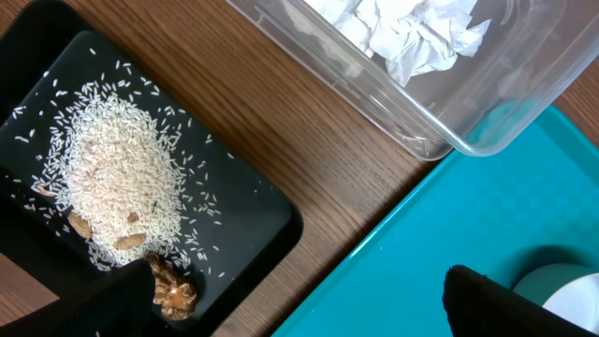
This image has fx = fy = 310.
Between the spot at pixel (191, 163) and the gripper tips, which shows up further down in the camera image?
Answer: the gripper tips
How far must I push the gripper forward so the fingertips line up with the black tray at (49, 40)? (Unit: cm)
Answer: 20.1 cm
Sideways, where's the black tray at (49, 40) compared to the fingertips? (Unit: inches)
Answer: left by 8.2 in
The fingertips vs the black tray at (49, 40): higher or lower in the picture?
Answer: lower
